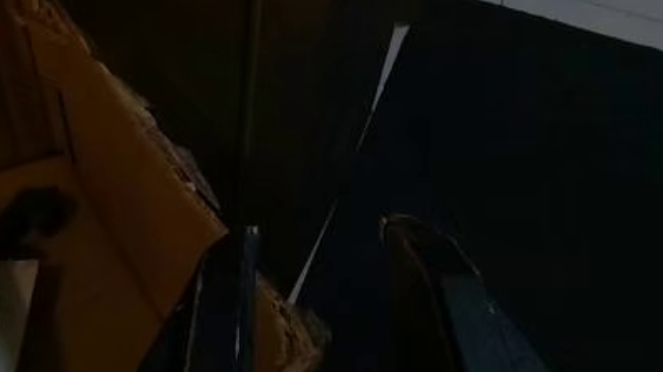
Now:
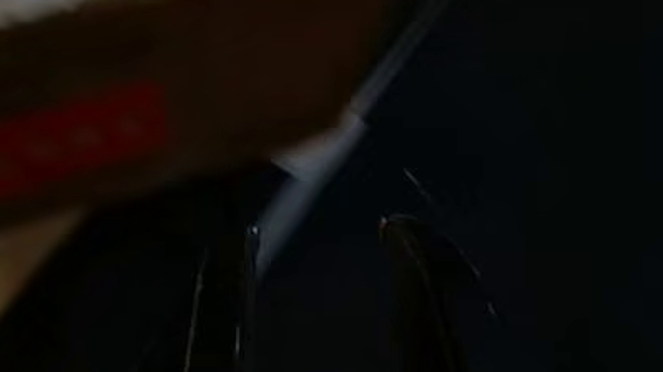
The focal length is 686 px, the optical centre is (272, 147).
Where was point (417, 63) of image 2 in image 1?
[332, 265]
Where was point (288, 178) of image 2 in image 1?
out of view
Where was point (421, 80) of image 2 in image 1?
[339, 283]
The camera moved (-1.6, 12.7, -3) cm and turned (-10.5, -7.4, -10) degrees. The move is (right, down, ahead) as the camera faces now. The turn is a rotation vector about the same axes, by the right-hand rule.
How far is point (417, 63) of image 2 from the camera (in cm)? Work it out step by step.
In image 1: (332, 265)
Lens distortion: small
Without the rotation = (332, 265) rotated by (10.5, 7.4, 10) degrees = (410, 156)
Disparity in y = 156 − 63 = 93 px
Pixels from centre = 156 − 147 = 9 px
Depth = (focal length × move down − pixels from centre × move ahead) ÷ disparity = (686 × 12.7 − 9 × (-3)) ÷ 93 = (8712.2 − (-27)) ÷ 93 = 8739.2 ÷ 93 = 94.0 cm
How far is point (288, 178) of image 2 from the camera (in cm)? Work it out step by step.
In image 1: out of view, so can't triangulate
Depth by eye ≈ 84.2 cm
